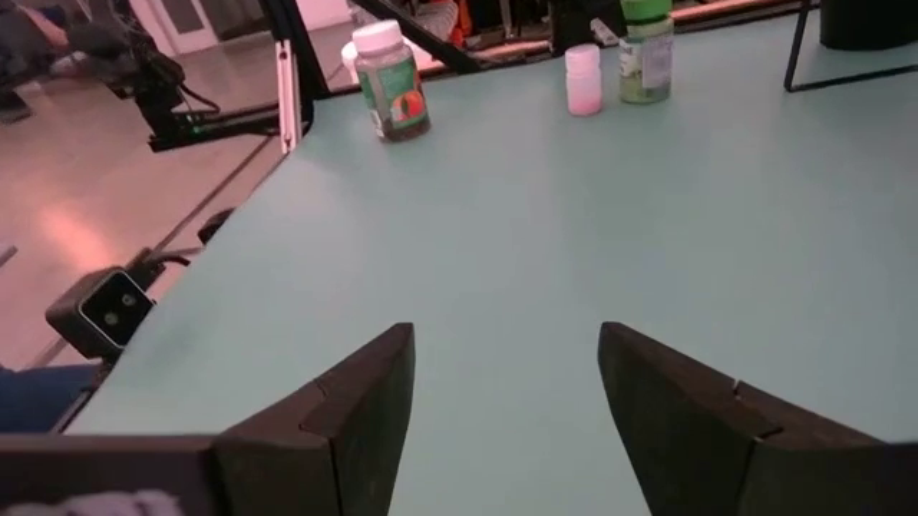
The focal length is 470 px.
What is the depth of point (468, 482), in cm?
19.7
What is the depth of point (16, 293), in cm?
219.8
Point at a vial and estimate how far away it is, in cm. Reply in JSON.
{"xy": [581, 56], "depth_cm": 43.9}
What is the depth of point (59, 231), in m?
2.671
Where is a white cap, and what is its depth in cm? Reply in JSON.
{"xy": [377, 36], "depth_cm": 46.6}
